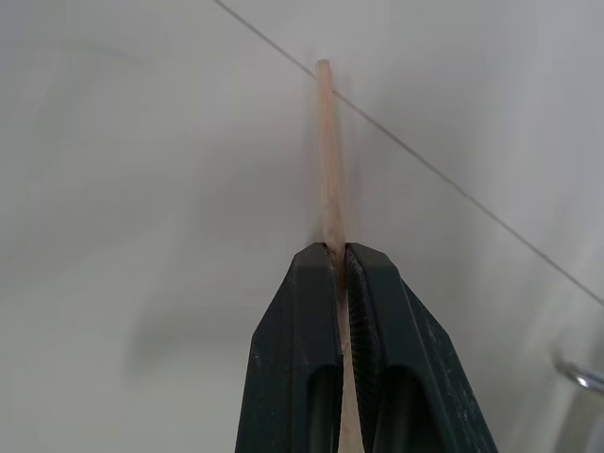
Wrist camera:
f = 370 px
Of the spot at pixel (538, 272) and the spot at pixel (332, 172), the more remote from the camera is the spot at pixel (538, 272).
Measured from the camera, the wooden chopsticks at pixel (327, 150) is 110 mm away.
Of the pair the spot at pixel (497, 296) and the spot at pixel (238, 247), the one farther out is the spot at pixel (497, 296).
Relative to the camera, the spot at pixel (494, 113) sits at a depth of 129 mm.
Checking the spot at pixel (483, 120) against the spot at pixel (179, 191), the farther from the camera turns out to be the spot at pixel (483, 120).
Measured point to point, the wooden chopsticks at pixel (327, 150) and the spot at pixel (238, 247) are 38 mm apart.
